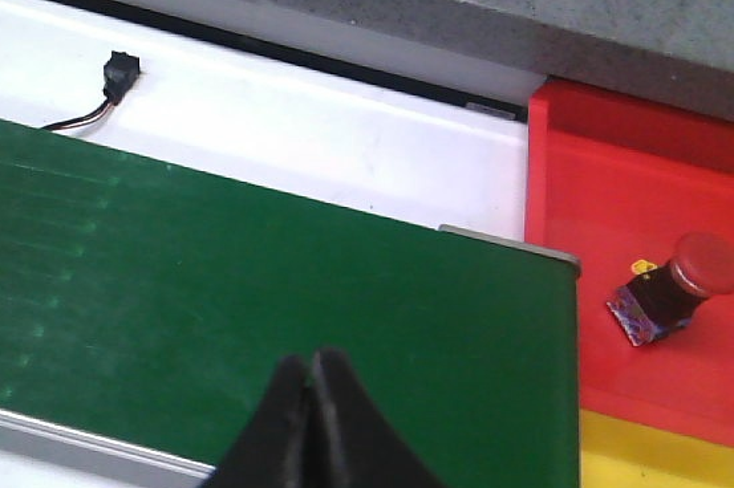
Prompt: Suppose something hits the red button located at (702,260) on the side opposite the green conveyor belt located at (77,284). Does the red button located at (702,260) move right or left in the image?
(A) right (B) left
Response: (B)

Prompt: Suppose this picture is shown in an ordinary, unmirrored preview. Does the red button located at (702,260) appear on the right or left side of the green conveyor belt located at (77,284)?
(A) left (B) right
Response: (B)

Prompt: If a radar at the camera scanned the scene, which of the small black connector located at (121,69) or the green conveyor belt located at (77,284) would give the shorter echo delay?
(A) the green conveyor belt (B) the small black connector
Response: (A)

